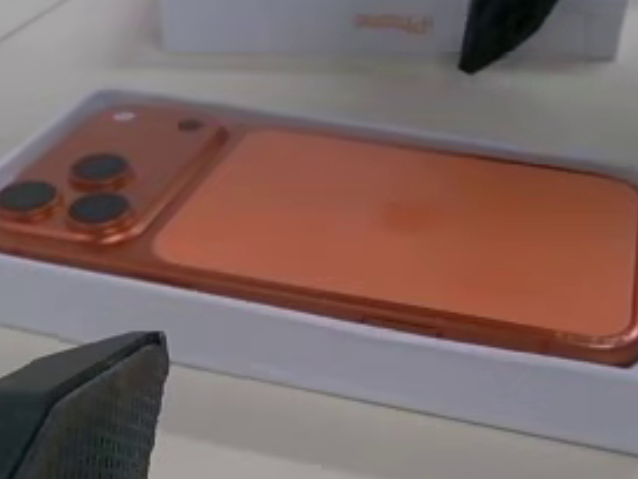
Operator: At what distance from the camera does point (170, 48) appear?
Robot: 35.7 cm.
Operator: How far do you reckon point (357, 463) is from point (451, 254)?
Robot: 5.4 cm.
Operator: Point (329, 245) or point (357, 463): which one is farther away from the camera?
Robot: Point (329, 245).
Operator: What is the depth value of point (153, 226)?
Robot: 21.8 cm.
Operator: So how far away from us is point (362, 69) in this picture?
Robot: 34.2 cm.
